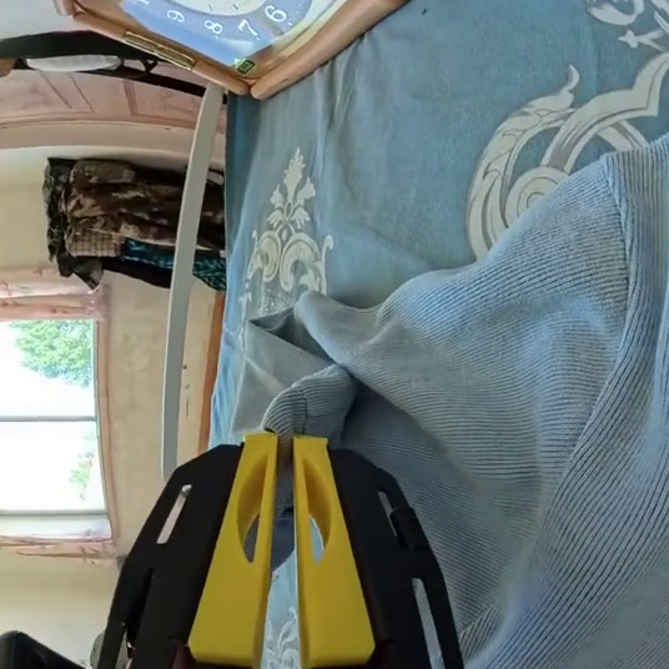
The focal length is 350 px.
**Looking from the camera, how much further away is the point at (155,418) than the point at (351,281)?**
2.58 m.

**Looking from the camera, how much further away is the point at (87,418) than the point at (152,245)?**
0.87 m.

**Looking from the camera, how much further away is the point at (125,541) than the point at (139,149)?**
1.36 m.

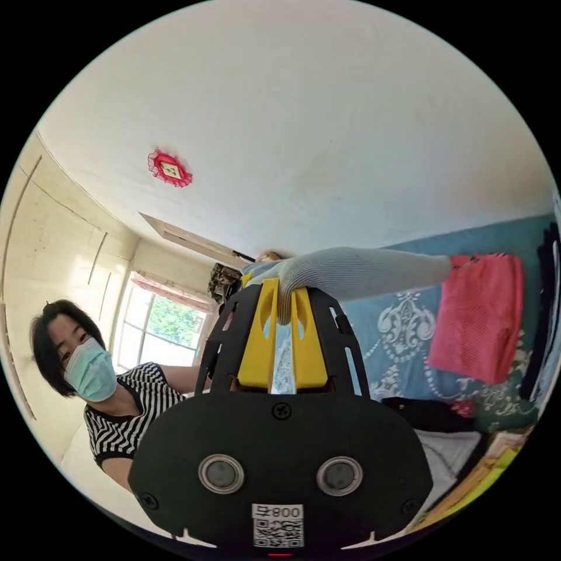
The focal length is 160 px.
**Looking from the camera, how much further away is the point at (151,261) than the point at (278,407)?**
3.21 m.

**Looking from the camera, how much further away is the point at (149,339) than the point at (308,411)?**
3.32 m.

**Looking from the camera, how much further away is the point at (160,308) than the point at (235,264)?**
0.47 m.

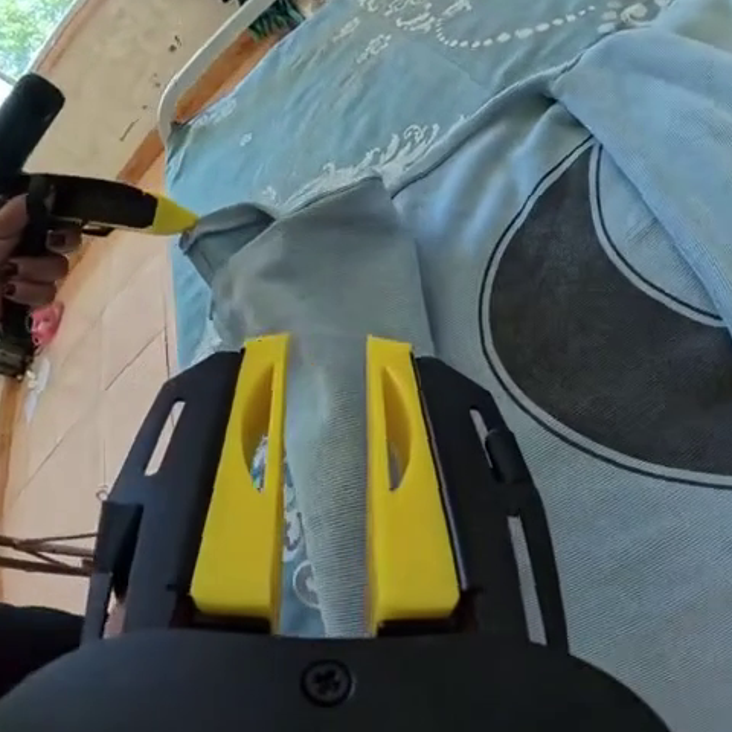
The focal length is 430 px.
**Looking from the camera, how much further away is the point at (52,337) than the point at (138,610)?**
2.92 m.

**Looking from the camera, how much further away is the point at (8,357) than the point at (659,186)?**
2.89 m.

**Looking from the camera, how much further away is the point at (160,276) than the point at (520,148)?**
1.79 m.

